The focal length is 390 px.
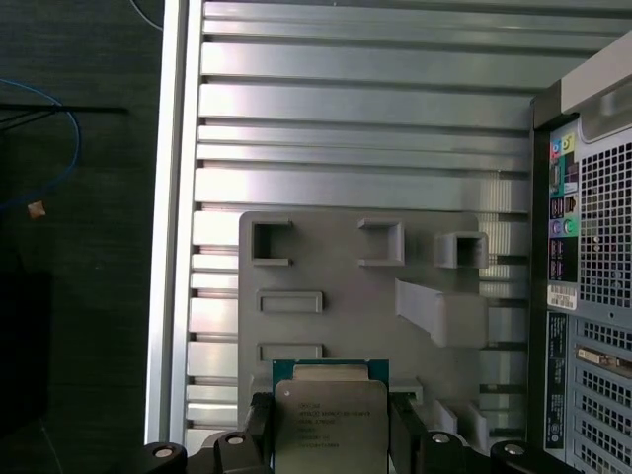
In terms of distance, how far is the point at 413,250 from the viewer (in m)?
0.354

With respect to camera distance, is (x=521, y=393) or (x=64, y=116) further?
(x=64, y=116)

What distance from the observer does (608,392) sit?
295 millimetres

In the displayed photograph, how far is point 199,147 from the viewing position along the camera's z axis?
1.186 ft

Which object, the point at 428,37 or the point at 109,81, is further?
the point at 109,81

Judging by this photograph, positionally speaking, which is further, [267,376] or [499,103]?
[499,103]

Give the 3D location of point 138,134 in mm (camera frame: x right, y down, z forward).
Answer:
(-555, -334, 1212)

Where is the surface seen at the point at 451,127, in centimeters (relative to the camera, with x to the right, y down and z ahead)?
(12.7, -10.7, 36.4)

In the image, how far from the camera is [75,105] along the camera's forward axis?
1.223 m

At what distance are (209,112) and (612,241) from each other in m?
0.342

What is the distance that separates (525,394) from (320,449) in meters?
0.298

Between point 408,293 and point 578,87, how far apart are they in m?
0.202

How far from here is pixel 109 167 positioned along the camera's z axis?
1.212 metres

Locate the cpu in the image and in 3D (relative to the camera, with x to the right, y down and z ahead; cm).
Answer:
(328,416), at (0.4, 6.3, 14.0)

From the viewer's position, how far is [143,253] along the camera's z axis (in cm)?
120.1

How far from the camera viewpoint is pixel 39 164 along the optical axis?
3.985ft

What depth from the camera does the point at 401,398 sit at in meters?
0.142

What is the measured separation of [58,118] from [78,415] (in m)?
0.928
